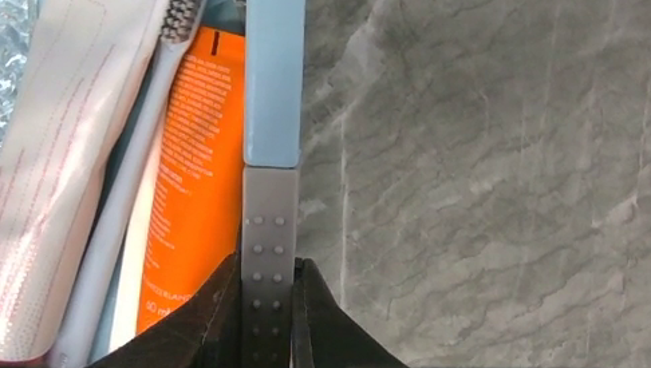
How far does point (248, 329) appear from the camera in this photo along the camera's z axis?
0.398 feet

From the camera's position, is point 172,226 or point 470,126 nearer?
point 172,226

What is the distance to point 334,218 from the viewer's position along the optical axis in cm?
20.7

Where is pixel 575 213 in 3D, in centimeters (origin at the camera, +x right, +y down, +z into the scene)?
(8.6, 1.0, 20.5)

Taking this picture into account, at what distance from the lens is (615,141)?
0.650ft

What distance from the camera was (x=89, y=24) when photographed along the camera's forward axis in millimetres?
169

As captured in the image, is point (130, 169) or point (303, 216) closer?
point (130, 169)

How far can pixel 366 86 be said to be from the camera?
195 mm

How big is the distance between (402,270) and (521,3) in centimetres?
9.8

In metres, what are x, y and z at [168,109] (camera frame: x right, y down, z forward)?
(-0.051, -0.024, 0.185)

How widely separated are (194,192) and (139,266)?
0.138 feet

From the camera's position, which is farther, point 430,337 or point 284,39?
point 430,337

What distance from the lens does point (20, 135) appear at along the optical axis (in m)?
0.176

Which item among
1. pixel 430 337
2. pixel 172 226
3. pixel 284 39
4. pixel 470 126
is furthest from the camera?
pixel 430 337

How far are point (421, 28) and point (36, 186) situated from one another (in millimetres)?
131

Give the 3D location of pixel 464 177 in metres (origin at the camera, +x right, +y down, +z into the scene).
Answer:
(0.047, -0.002, 0.202)

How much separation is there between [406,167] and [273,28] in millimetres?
105

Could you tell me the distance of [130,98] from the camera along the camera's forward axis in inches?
6.83

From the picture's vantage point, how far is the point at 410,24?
0.190 m

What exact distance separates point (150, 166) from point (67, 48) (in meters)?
0.044

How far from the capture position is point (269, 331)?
123mm

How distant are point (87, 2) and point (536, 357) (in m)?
0.197

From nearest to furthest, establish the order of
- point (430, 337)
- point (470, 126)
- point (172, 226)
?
point (172, 226) → point (470, 126) → point (430, 337)
